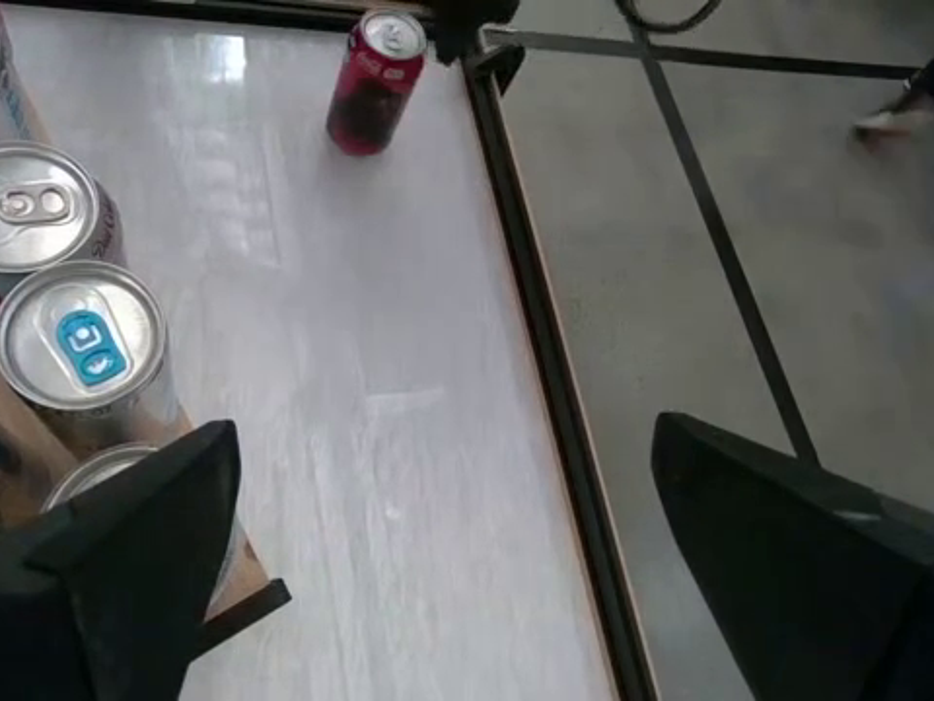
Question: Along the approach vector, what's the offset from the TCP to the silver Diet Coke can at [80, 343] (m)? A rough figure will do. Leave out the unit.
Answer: 0.09

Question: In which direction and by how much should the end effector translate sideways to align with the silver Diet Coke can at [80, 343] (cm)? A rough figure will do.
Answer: left by 11

